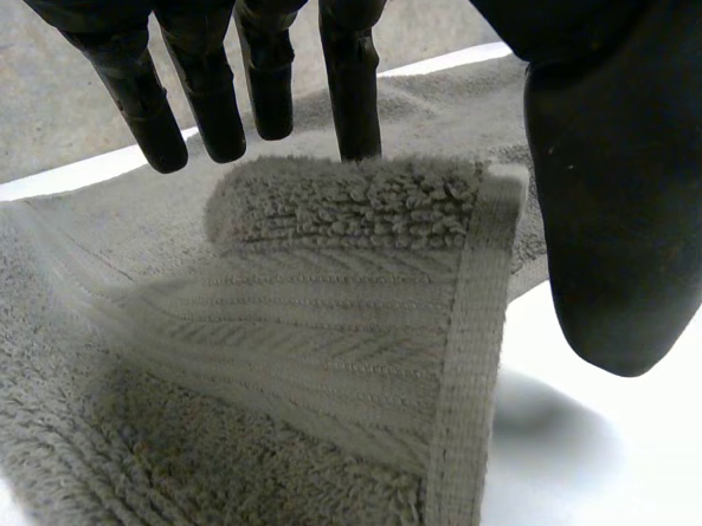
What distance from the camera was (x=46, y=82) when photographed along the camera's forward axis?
57.8 centimetres

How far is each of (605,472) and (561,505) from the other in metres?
0.02

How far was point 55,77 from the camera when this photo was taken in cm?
58.1

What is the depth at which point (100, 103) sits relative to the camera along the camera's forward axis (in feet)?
2.02

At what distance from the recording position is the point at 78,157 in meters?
0.62

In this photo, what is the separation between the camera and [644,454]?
0.17m

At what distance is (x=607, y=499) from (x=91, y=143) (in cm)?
68.2

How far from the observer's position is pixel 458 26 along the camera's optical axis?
2.960 feet

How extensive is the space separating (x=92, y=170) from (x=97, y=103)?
11.1 cm

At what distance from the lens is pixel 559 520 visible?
0.15 m

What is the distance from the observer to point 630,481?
16.0 centimetres

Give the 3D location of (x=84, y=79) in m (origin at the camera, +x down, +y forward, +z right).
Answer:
(-0.235, 0.599, -0.341)

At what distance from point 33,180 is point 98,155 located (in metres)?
0.09

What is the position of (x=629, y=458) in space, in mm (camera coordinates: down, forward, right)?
(72, 167, 102)

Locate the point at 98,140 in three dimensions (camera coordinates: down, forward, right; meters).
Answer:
(-0.165, 0.627, -0.338)

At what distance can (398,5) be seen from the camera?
0.82m
